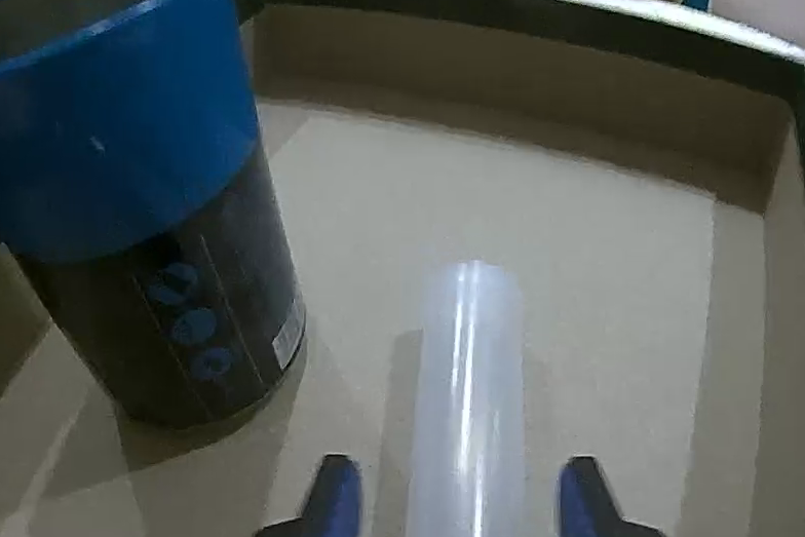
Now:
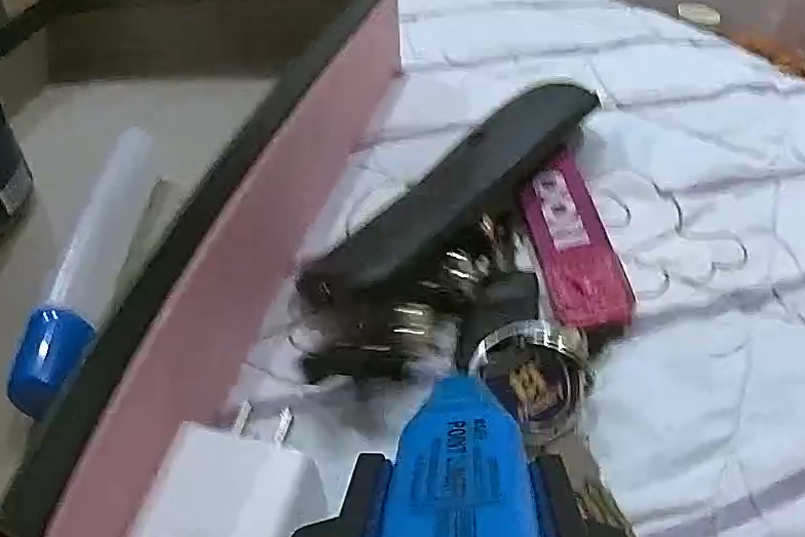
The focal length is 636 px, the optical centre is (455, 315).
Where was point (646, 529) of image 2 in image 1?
out of view
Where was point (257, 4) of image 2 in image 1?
[615, 64]
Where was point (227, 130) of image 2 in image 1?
[603, 259]
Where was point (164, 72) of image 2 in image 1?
[450, 121]
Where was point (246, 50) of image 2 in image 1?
[580, 119]
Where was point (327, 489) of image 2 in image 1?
out of view
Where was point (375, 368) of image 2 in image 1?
out of view
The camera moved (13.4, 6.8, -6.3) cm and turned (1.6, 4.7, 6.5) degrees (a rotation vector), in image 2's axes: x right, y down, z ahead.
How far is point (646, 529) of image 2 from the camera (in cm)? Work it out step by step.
Match in image 1: out of view, so can't triangulate
Estimated depth ≈ 14.8 cm
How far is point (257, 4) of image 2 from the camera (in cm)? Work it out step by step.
Match in image 1: (615, 64)
Lens distortion: too large to triangulate
Estimated depth ≈ 29.0 cm
